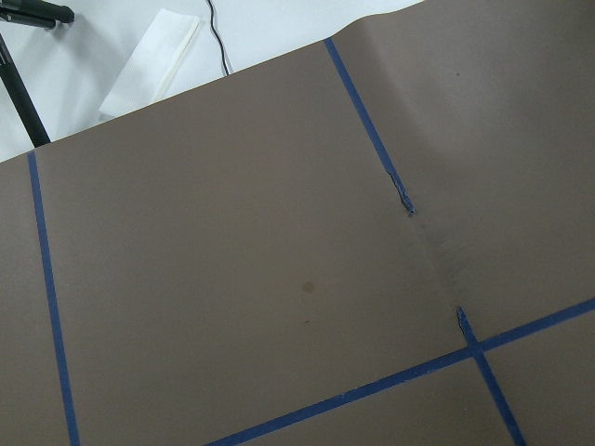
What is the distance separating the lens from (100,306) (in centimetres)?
47.4

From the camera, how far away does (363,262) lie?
1.485ft

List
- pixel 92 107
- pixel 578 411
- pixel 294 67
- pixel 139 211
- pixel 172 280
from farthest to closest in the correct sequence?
pixel 92 107 → pixel 294 67 → pixel 139 211 → pixel 172 280 → pixel 578 411

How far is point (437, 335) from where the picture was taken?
0.422 m

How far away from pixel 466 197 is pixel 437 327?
14.1 centimetres

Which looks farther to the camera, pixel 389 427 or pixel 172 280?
pixel 172 280

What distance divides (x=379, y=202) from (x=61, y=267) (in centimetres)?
36.7

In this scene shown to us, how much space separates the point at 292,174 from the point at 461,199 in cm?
18.6

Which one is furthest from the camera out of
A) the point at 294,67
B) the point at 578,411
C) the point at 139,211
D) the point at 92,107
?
the point at 92,107

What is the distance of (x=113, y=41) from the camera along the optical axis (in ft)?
2.322

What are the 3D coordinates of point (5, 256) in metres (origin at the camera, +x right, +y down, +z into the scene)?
(-0.344, 0.037, 0.506)

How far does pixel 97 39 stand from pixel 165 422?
613mm

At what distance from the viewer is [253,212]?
48.5 centimetres

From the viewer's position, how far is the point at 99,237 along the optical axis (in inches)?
19.64

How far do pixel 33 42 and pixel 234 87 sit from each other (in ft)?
1.452

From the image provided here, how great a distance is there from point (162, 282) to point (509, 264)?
364mm

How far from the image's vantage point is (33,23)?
667 mm

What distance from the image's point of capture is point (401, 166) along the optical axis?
480 millimetres

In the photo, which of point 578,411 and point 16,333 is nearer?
point 578,411

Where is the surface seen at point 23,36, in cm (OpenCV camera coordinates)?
(-47.2, -32.5, 73.9)

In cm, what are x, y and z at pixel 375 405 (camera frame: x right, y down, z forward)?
(7.3, 17.1, 41.0)

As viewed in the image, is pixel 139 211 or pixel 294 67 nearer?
pixel 139 211

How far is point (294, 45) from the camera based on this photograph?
0.666 meters
